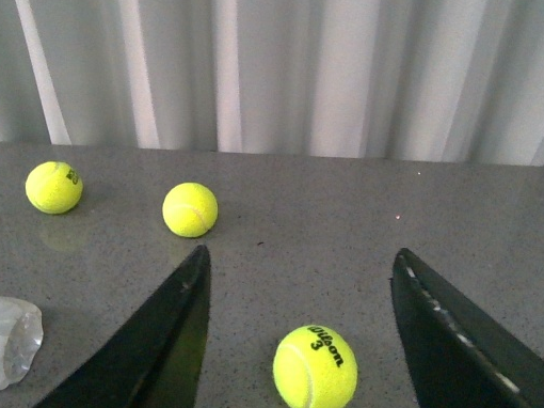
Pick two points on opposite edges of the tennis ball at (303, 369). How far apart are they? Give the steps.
Real span ≈ 6.5 cm
Edge pixels: (273, 369), (356, 369)
Span in the image = 356 - 273 = 83 px
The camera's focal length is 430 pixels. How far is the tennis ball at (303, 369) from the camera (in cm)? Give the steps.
Depth = focal length · real span / span in the image = 430 · 6.5 / 83 = 33.7 cm
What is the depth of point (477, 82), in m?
0.656
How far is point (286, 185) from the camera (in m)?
0.646
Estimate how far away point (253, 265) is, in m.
0.496
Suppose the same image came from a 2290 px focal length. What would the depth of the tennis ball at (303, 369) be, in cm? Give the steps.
Depth = focal length · real span / span in the image = 2290 · 6.5 / 83 = 179.3 cm
